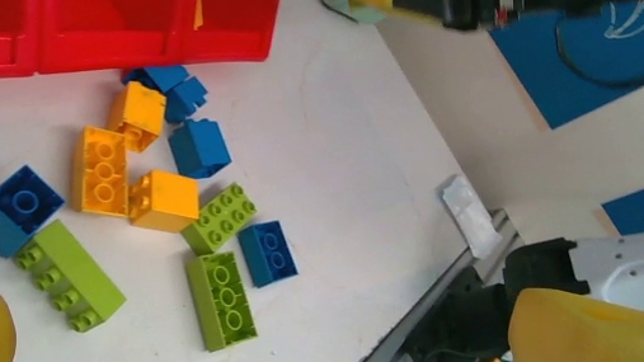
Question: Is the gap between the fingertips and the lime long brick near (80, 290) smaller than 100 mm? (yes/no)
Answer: no

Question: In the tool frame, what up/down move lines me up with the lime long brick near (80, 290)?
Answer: 129 mm down

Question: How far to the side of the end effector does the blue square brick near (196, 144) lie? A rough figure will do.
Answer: 47 mm to the left

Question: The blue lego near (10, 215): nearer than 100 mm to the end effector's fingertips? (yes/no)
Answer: no

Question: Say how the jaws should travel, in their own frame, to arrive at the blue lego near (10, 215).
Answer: 136 mm to the left, 88 mm down, 156 mm forward

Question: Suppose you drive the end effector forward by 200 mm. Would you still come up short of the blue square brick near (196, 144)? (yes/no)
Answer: yes

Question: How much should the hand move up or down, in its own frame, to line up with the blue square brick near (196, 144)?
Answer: 106 mm down

